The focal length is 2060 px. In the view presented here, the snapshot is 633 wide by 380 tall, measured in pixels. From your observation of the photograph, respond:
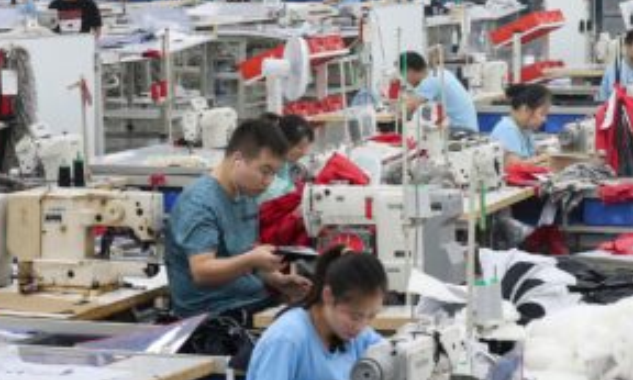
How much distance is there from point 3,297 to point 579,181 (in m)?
3.45

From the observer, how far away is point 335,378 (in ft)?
17.5

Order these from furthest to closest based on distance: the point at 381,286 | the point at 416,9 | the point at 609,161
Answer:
the point at 416,9, the point at 609,161, the point at 381,286

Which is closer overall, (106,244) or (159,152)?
(106,244)

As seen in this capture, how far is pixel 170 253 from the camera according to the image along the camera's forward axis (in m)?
6.98

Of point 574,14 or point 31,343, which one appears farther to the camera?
point 574,14

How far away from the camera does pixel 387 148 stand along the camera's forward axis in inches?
375

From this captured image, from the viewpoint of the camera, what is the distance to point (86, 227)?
7.28 m

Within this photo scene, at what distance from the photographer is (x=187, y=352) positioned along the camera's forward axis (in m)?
6.48

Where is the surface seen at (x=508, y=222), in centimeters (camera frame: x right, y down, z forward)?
(86, 15, 919)

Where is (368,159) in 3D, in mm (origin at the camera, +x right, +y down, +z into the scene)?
(222, -132, 8878)

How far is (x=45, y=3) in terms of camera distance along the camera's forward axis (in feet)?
66.1

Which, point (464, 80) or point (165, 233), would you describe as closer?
point (165, 233)

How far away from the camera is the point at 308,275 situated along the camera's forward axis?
23.3 feet

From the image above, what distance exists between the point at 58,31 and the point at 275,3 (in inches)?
221

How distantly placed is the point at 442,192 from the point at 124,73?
33.3ft

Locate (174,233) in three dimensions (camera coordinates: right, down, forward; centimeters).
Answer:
(-47, 15, 693)

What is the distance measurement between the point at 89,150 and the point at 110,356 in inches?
176

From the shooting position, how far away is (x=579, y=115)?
13.8m

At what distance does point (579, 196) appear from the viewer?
9.66 meters

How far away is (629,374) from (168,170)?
4817 mm

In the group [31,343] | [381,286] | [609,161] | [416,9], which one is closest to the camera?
[381,286]

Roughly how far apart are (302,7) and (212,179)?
1253 cm
